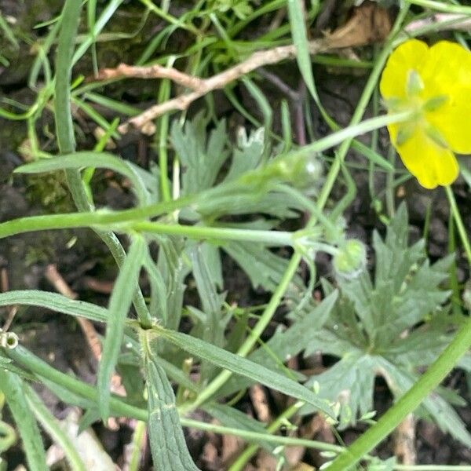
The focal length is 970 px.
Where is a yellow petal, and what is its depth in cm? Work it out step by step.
Location: (426, 158)
Edges: (388, 127), (453, 181)
Apparent size = √((453 - 388)² + (181 - 127)²) = 85 px
Physical size ≈ 1.8 cm
Distance = focal length · physical size / apparent size = 970 · 1.8 / 85 = 20.5 cm
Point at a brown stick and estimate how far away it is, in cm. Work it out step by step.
Location: (212, 81)
Edges: (118, 128), (330, 38)
Apparent size = √((330 - 118)² + (128 - 38)²) = 230 px
Physical size ≈ 7.0 cm
Distance = focal length · physical size / apparent size = 970 · 7.0 / 230 = 29.5 cm
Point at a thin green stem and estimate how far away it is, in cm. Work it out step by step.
Location: (322, 202)
Edges: (209, 397), (407, 8)
Apparent size = √((407 - 209)² + (397 - 8)²) = 436 px
Physical size ≈ 12.3 cm
Distance = focal length · physical size / apparent size = 970 · 12.3 / 436 = 27.4 cm
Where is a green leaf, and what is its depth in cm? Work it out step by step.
Location: (388, 329)
Edges: (352, 423), (404, 206)
Apparent size = √((404 - 352)² + (423 - 206)²) = 223 px
Physical size ≈ 6.6 cm
Distance = focal length · physical size / apparent size = 970 · 6.6 / 223 = 28.7 cm
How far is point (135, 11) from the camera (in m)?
0.30
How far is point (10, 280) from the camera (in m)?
0.30
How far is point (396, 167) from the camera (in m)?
0.31
